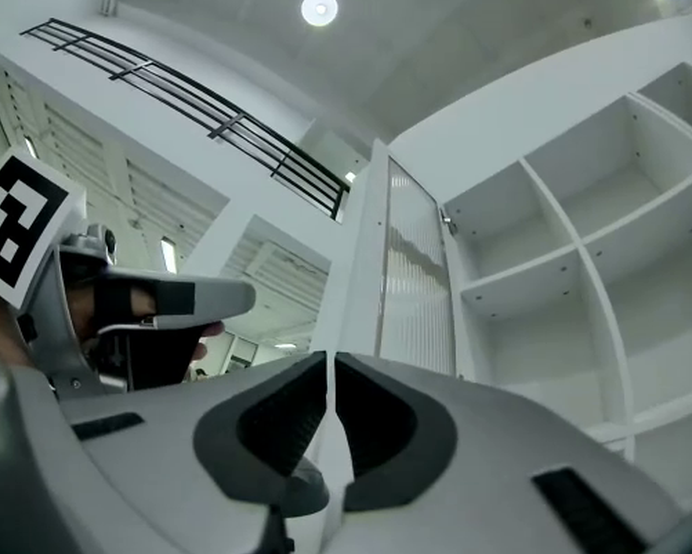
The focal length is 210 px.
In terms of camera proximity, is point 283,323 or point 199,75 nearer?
point 199,75

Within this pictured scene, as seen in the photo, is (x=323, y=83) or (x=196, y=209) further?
(x=323, y=83)

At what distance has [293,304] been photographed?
3309mm

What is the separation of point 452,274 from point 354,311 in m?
0.33

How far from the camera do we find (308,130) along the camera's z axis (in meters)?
3.05

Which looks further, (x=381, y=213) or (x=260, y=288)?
(x=260, y=288)

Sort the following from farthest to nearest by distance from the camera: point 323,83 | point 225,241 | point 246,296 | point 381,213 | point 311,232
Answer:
1. point 323,83
2. point 311,232
3. point 225,241
4. point 381,213
5. point 246,296

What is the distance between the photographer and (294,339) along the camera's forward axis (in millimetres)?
5031

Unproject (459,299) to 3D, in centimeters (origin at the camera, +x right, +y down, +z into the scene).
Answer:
(25.4, 5.3, 44.6)

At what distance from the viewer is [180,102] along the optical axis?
1.43m

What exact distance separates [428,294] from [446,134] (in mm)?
1465

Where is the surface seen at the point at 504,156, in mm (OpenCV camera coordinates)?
(753, -533, 757)

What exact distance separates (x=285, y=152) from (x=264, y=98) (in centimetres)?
161.2

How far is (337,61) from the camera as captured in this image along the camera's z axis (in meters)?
2.63

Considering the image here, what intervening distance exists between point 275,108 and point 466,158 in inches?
126.03

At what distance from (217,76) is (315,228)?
3219 millimetres

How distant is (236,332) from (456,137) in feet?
21.98

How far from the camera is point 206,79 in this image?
1920 mm

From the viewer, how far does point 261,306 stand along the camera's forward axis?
3.80m

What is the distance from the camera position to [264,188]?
155.9 cm

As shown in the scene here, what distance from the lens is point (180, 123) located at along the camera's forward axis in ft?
3.95

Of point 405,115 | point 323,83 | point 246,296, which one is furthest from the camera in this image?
point 405,115

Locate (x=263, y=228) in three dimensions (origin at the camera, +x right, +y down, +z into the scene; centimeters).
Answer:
(-67.2, -38.8, 158.3)
